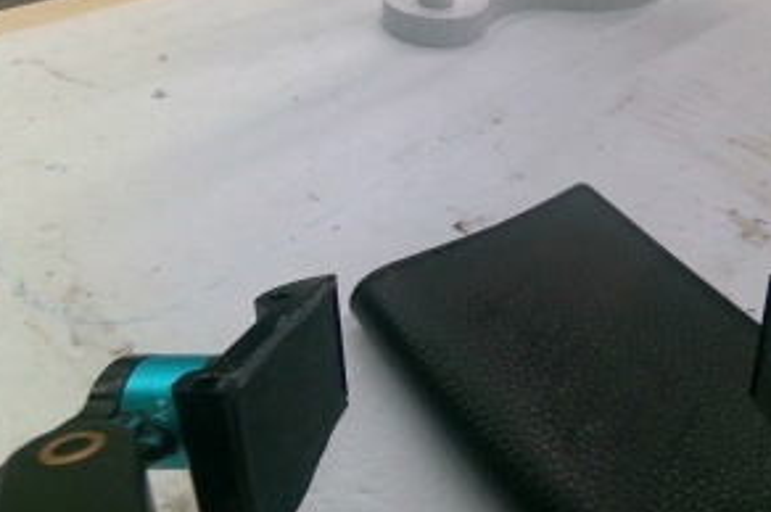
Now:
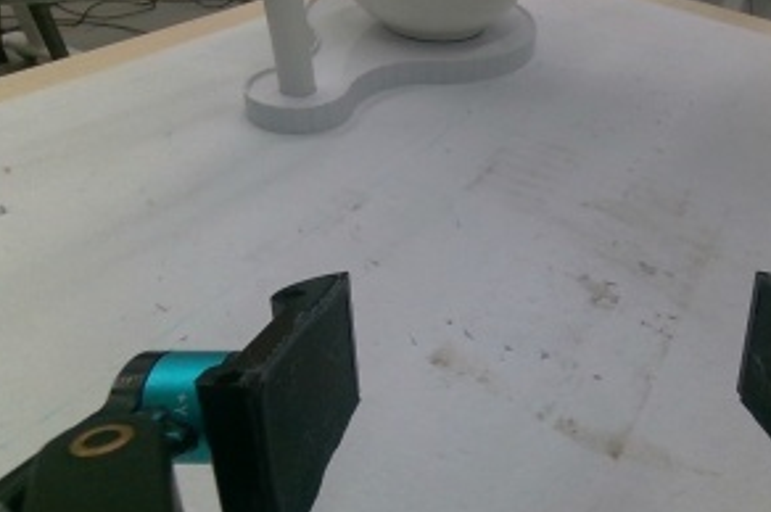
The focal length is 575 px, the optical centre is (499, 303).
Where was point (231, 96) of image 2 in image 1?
[367, 4]
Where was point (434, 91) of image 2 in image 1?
[568, 16]
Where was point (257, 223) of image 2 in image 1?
[400, 127]
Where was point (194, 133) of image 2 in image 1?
[333, 37]
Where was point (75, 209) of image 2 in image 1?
[226, 99]
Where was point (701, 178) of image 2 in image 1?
out of view
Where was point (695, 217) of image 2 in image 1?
out of view
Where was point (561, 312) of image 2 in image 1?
[710, 243]
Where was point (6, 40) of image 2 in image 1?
out of view
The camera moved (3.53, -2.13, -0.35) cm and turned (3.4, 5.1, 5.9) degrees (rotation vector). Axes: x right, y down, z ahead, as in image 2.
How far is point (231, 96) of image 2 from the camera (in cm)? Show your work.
In image 1: (367, 4)
Lens distortion: small
Without the rotation = (367, 4) rotated by (-3.4, -5.1, -5.9) degrees = (288, 56)
Parallax in x = 288 − 231 = 57 px
Pixels from centre = 288 − 499 = -211 px
Depth = (focal length × move right − pixels from centre × move ahead) ÷ parallax = (575 × 3.53 − (-211) × (-0.35)) ÷ 57 = (2029.75 − 73.85) ÷ 57 = 1955.9 ÷ 57 = 34.3 cm
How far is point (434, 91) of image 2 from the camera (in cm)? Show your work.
In image 1: (568, 16)
Lens distortion: small
Without the rotation = (568, 16) rotated by (-3.4, -5.1, -5.9) degrees = (488, 56)
Parallax in x = 488 − 434 = 54 px
Pixels from centre = 488 − 499 = -11 px
Depth = (focal length × move right − pixels from centre × move ahead) ÷ parallax = (575 × 3.53 − (-11) × (-0.35)) ÷ 54 = (2029.75 − 3.85) ÷ 54 = 2025.9 ÷ 54 = 37.5 cm
